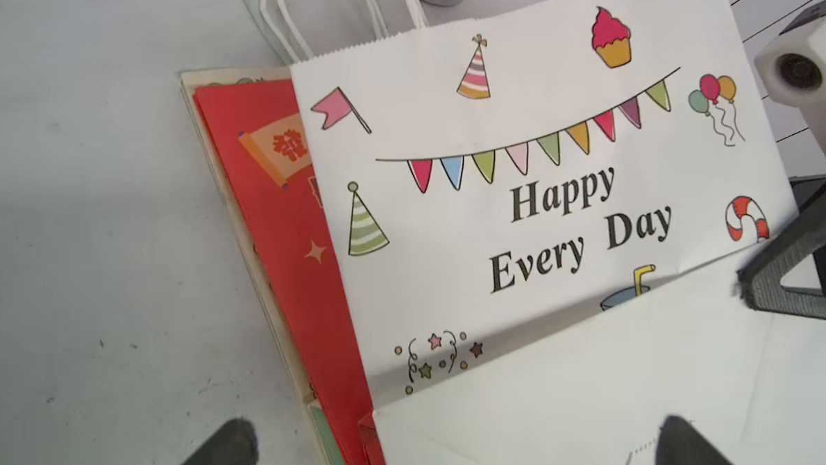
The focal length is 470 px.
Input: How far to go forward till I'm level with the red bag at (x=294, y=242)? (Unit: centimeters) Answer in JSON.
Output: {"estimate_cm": 12.9}
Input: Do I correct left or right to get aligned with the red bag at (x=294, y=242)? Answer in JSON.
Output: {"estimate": "left"}
